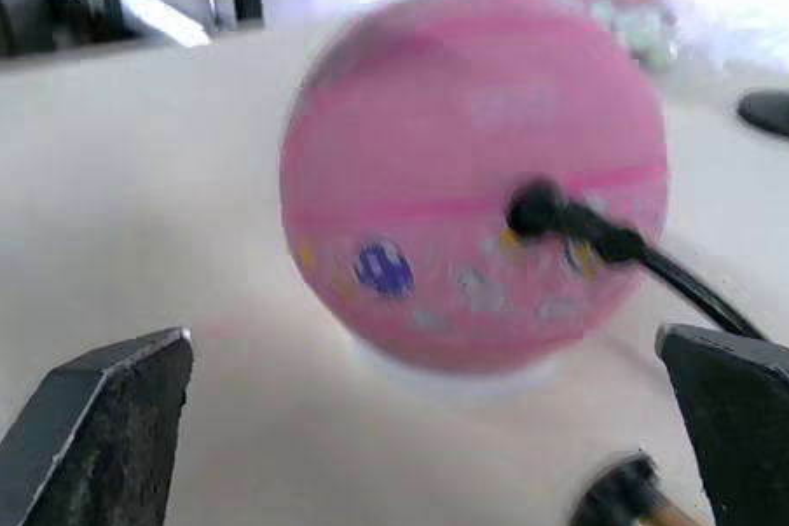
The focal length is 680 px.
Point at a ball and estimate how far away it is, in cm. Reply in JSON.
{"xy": [451, 100], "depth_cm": 24.6}
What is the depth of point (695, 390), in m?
0.09
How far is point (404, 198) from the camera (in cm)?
25.1
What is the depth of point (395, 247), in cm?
25.8
